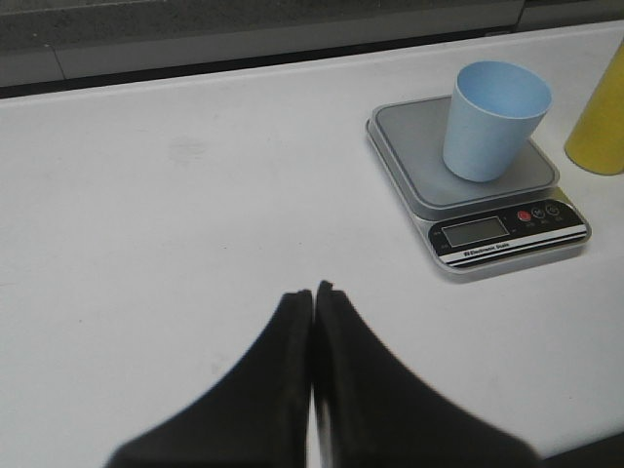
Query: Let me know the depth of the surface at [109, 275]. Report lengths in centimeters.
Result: about 40.0 centimeters
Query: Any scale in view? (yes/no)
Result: yes
